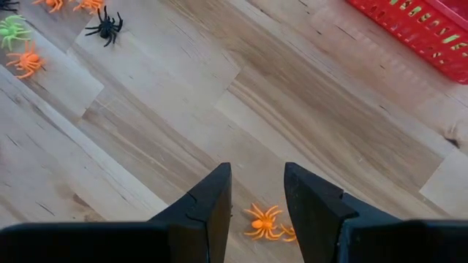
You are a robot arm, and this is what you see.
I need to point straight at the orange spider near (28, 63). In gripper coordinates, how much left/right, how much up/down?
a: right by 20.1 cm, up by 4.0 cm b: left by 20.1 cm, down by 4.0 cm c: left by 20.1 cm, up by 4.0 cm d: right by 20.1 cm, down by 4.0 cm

c

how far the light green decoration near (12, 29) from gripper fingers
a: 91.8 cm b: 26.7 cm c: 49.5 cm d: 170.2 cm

b

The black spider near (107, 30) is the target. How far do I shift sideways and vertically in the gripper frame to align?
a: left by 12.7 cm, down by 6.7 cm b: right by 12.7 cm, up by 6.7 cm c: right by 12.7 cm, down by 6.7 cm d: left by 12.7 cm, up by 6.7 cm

d

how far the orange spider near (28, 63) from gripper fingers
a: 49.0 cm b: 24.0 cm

b

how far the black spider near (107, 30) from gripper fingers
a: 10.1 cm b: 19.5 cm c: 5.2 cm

b

